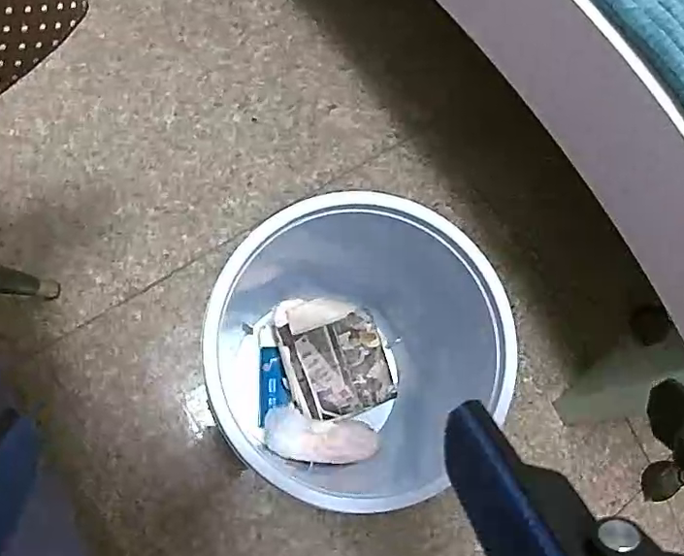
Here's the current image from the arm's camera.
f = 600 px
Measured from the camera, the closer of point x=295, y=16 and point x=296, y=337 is point x=296, y=337.
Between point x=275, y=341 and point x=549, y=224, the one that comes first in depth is point x=275, y=341.
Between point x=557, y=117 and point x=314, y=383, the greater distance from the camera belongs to point x=314, y=383.
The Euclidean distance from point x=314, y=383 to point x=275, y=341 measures 2.6 inches.
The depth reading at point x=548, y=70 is 18.7 inches.
